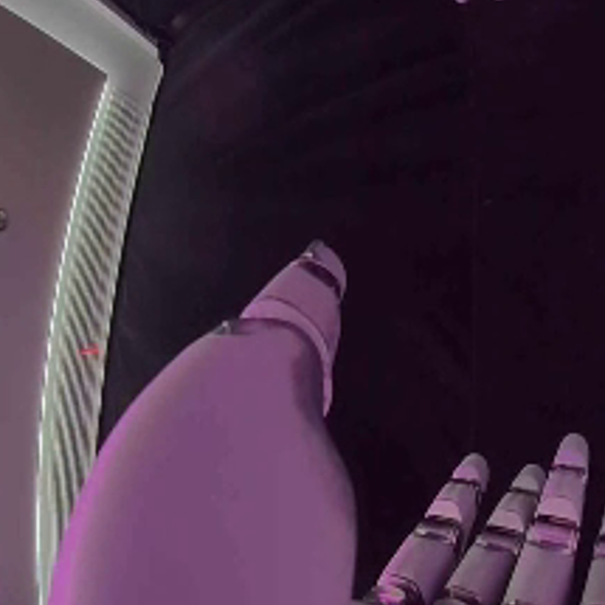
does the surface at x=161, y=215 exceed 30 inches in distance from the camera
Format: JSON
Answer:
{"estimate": true}
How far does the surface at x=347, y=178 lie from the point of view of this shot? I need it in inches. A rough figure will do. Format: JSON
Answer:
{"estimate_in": 29}
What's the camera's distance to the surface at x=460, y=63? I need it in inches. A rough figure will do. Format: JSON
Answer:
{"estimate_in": 25}
